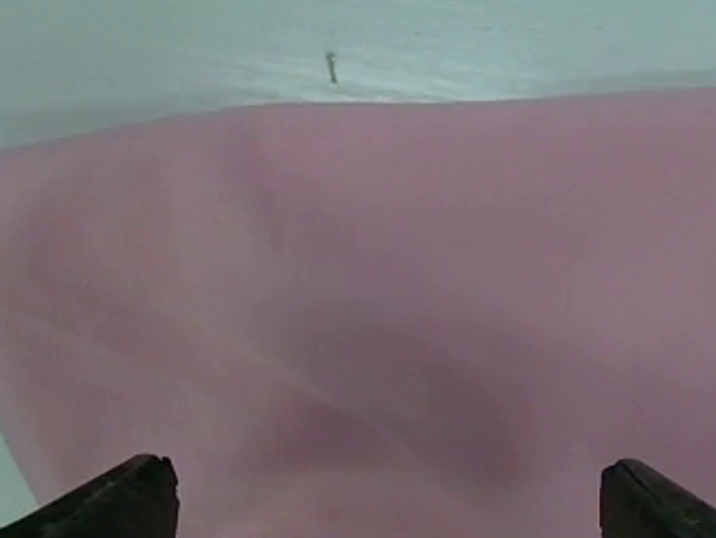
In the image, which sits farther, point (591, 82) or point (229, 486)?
point (229, 486)

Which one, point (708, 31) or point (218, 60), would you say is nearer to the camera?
point (708, 31)

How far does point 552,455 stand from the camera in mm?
180

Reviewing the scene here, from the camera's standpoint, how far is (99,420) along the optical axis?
207mm

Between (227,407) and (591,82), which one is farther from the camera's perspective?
(227,407)

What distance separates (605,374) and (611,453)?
0.057ft

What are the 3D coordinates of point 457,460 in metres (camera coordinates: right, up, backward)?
(0.022, -0.042, -0.185)

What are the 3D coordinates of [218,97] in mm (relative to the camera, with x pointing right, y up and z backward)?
(-30, 36, -193)

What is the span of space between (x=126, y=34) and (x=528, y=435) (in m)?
0.123

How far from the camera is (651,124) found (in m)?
0.172

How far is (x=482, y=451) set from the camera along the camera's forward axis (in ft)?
0.603

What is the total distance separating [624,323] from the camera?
17.6 centimetres

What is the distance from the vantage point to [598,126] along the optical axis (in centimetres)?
17.4

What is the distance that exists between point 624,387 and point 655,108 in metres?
0.057

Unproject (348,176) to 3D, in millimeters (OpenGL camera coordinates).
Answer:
(-2, 19, -187)

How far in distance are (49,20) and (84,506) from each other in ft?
0.407

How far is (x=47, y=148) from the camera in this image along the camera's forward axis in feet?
0.669

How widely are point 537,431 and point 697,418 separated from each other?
3.4cm

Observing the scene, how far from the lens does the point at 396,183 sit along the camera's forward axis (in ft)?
0.607

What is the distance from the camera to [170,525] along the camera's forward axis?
0.145 meters
